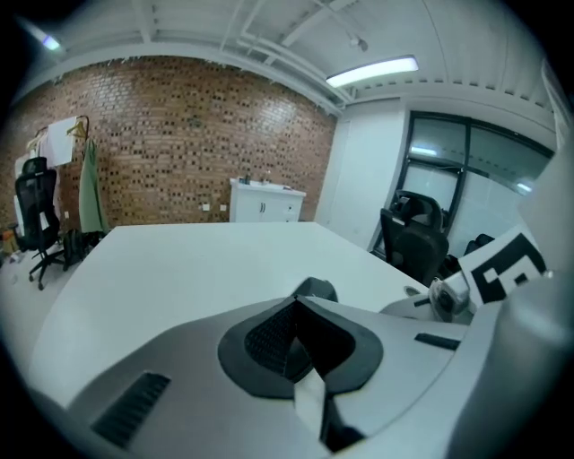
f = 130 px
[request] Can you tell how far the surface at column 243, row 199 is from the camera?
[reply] 1.51 m.
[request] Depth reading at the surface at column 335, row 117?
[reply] 2.16 m.
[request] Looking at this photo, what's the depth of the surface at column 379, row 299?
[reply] 0.24 m.
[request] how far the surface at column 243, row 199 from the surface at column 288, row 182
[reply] 1.00 m.
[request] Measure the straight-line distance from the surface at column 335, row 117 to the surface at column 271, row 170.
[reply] 1.76 m.
